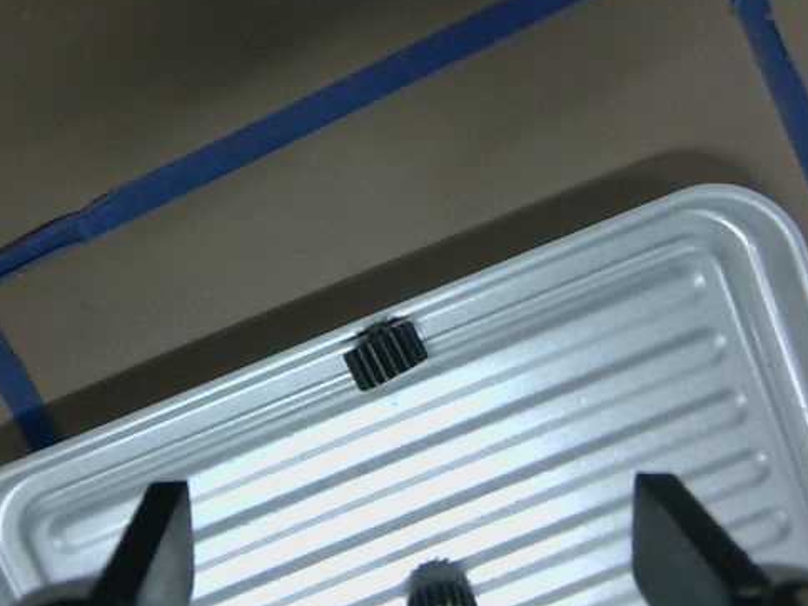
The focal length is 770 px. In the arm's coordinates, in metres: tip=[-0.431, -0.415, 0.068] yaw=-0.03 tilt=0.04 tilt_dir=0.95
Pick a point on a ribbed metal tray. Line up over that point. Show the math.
Ribbed metal tray: at (646, 304)
Where the gripper would land: (388, 408)
Offset right in the image ≈ 0.075 m
Offset up in the image ≈ 0.029 m
Image right, in the arm's axes = (cos(yaw), sin(yaw)) = (cos(-0.03), sin(-0.03)) = (1.000, -0.030)
Image up, in the arm's axes = (-sin(yaw), cos(yaw)) = (0.030, 1.000)
Move = offset right × image right + offset up × image up = 0.075 × (1.000, -0.030) + 0.029 × (0.030, 1.000) = (0.076, 0.027) m
Target = tip + move = (-0.431, -0.415) + (0.076, 0.027) = (-0.355, -0.388) m
Distance to move = √(0.076² + 0.027²) = 0.081 m
Lined up before the move (within 0.02 m)? 0.081 ≥ 0.02, so no
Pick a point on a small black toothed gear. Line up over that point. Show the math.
Small black toothed gear: at (386, 358)
Where the gripper would land: (388, 408)
Offset right in the image ≈ -0.001 m
Offset up in the image ≈ 0.017 m
Image right, in the arm's axes = (cos(yaw), sin(yaw)) = (cos(-0.03), sin(-0.03)) = (1.000, -0.030)
Image up, in the arm's axes = (-sin(yaw), cos(yaw)) = (0.030, 1.000)
Move = offset right × image right + offset up × image up = -0.001 × (1.000, -0.030) + 0.017 × (0.030, 1.000) = (0.000, 0.017) m
Target = tip + move = (-0.431, -0.415) + (0.000, 0.017) = (-0.431, -0.398) m
Distance to move = √(0.000² + 0.017²) = 0.017 m
Lined up before the move (within 0.02 m)? 0.017 < 0.02, so yes
